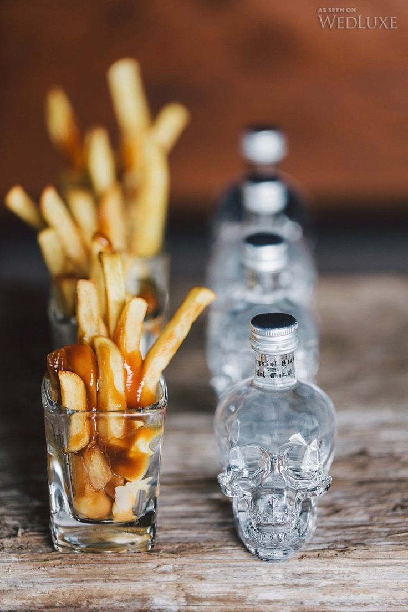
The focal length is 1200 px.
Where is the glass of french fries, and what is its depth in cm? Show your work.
Pixel: (106, 199)
Edges: (74, 341), (125, 57)
Apparent size = sqrt((125 - 74)**2 + (341 - 57)**2) = 289 px
Real size ~ 13.3 cm
Depth = focal length * real size / apparent size = 1200 * 13.3 / 289 = 55.2 cm
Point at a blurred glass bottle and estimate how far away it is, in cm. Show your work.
Pixel: (251, 304)
Edges: (218, 395), (281, 237)
Apparent size = sqrt((281 - 218)**2 + (395 - 237)**2) = 170 px
Real size ~ 7.1 cm
Depth = focal length * real size / apparent size = 1200 * 7.1 / 170 = 50.1 cm
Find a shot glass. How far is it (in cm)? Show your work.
Pixel: (102, 475)
Edges: (101, 411), (104, 551)
Apparent size = sqrt((104 - 101)**2 + (551 - 411)**2) = 140 px
Real size ~ 4.8 cm
Depth = focal length * real size / apparent size = 1200 * 4.8 / 140 = 41.1 cm
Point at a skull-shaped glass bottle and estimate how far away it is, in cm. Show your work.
Pixel: (275, 445)
Edges: (275, 312), (275, 560)
Apparent size = 560 - 312 = 248 px
Real size ~ 8.7 cm
Depth = focal length * real size / apparent size = 1200 * 8.7 / 248 = 42.1 cm
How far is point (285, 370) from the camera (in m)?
0.42
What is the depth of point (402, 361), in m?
0.57
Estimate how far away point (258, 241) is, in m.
0.48
